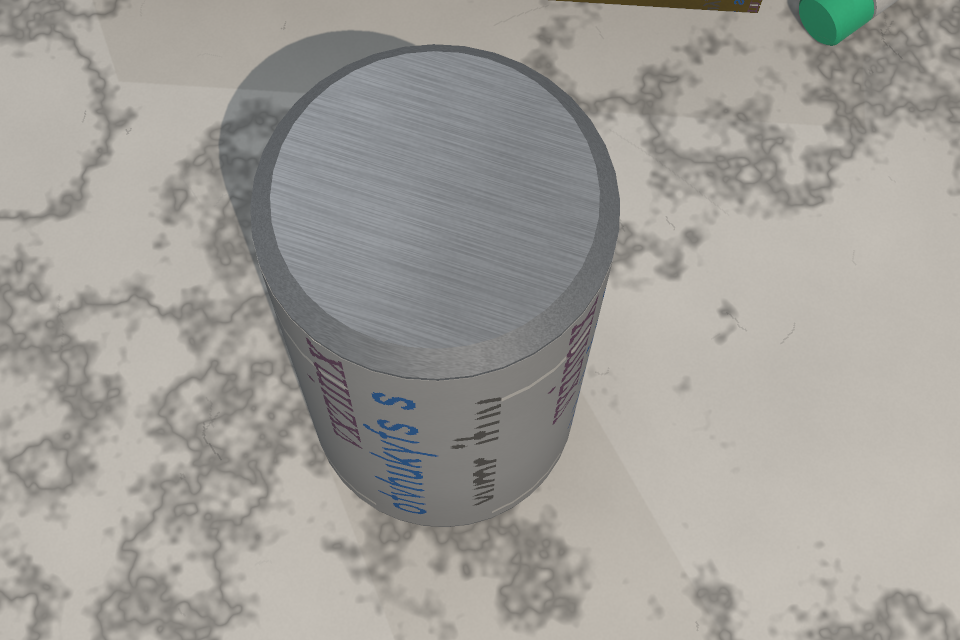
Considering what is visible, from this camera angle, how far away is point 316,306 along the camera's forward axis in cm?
23.8

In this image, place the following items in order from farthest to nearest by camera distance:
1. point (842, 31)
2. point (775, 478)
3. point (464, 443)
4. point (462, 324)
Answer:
point (842, 31) > point (775, 478) > point (464, 443) > point (462, 324)

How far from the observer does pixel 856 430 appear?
14.11 inches

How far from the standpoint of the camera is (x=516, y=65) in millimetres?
258

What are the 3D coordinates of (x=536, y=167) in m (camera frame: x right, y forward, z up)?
(0.010, 0.248, 0.027)

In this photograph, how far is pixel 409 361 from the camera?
0.237m

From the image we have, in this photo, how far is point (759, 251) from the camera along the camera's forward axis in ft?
1.234

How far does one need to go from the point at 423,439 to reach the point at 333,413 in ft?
0.069

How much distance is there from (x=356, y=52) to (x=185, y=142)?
0.055 metres

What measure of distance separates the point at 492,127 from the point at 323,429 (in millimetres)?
91

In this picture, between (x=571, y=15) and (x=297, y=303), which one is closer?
(x=297, y=303)

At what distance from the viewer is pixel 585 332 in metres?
0.260

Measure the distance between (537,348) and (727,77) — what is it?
0.182 metres

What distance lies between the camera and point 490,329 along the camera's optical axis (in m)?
0.237

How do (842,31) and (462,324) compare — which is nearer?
(462,324)

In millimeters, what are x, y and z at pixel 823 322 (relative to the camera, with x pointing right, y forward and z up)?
(91, 369, -1)

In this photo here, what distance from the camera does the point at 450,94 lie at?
25.3 centimetres
